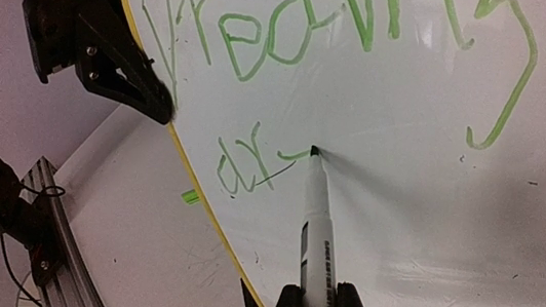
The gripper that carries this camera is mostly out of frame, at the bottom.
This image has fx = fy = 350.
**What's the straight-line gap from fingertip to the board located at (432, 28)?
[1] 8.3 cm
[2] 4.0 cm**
[1] 8.3 cm

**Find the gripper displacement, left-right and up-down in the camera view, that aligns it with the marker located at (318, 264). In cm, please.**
left by 0.3 cm / up by 1.0 cm

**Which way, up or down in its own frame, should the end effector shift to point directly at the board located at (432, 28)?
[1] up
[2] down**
[1] up

